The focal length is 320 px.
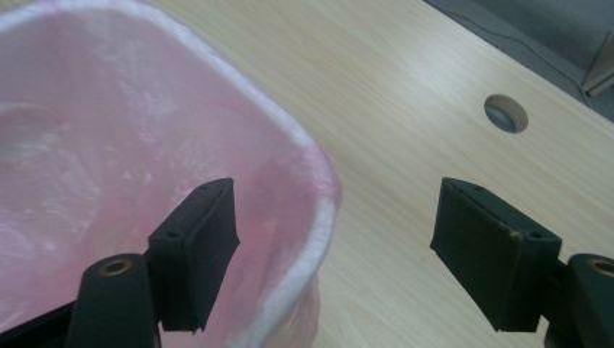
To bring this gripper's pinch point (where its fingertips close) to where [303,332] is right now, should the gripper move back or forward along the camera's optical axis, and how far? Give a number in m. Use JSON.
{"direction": "forward", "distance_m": 0.106}

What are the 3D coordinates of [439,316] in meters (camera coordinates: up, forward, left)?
(-0.108, 0.237, -0.101)

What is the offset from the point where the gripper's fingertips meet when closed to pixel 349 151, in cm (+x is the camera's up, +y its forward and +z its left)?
(2.7, 17.2, -3.0)

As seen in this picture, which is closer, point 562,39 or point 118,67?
point 118,67

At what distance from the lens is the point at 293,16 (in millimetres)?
345

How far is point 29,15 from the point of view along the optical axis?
101mm

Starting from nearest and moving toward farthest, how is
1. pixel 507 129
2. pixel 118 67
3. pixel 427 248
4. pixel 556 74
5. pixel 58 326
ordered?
pixel 58 326 < pixel 118 67 < pixel 427 248 < pixel 507 129 < pixel 556 74

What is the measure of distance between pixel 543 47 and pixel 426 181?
1.64 m

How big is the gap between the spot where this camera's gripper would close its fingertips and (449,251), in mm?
42

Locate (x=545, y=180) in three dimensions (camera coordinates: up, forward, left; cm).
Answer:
(-0.7, 30.6, -23.4)

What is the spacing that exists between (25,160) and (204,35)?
8.96 inches

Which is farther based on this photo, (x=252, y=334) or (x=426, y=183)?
(x=426, y=183)

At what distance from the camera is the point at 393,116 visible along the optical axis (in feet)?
1.01

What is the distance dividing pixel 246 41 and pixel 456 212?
11.48 inches

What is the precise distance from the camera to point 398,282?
243mm

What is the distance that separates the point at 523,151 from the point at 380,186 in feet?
0.54

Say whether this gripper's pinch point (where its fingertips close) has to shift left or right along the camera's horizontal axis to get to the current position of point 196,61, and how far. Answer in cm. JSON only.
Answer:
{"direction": "left", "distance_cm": 4.8}

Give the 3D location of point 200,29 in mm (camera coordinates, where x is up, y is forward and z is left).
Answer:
(145, 316, 107)

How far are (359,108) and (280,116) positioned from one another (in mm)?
219

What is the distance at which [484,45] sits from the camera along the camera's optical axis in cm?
37.6

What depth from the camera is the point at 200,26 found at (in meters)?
0.32

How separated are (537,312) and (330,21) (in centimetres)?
34.7

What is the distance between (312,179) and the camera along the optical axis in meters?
0.09

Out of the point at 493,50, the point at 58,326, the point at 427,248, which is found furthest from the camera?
the point at 493,50

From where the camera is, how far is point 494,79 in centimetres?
35.3

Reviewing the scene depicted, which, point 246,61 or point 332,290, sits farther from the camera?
point 246,61

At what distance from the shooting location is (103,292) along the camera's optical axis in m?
0.06
